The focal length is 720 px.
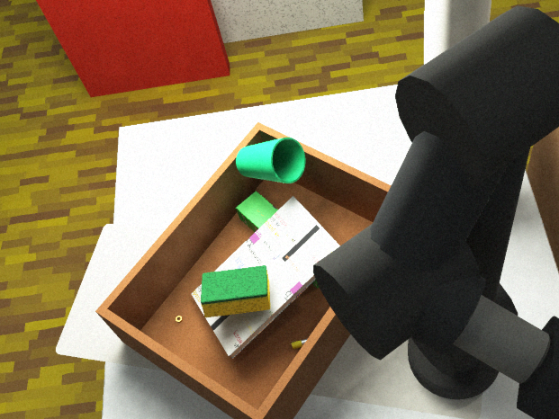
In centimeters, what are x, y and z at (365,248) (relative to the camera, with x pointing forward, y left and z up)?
(61.9, -7.4, -3.4)

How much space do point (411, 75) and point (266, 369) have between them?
651 millimetres

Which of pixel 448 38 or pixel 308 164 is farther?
pixel 308 164

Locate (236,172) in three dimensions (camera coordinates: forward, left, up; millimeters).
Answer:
(1182, 71, 61)

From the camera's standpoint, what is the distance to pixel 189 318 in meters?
1.15

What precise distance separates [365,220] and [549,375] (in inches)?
25.00

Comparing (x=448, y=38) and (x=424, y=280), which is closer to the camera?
(x=424, y=280)

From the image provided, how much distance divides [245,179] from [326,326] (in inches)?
13.40

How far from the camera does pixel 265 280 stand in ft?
3.40

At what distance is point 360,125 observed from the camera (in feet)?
4.30

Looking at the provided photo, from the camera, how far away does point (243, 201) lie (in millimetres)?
1209

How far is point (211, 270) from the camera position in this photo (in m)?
1.19

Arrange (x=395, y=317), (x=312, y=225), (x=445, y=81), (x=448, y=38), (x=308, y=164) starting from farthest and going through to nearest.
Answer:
(x=308, y=164)
(x=312, y=225)
(x=448, y=38)
(x=395, y=317)
(x=445, y=81)

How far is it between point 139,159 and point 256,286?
0.44 meters

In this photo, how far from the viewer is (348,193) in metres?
1.17

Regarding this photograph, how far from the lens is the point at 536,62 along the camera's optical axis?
529 mm

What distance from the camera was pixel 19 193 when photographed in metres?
2.27
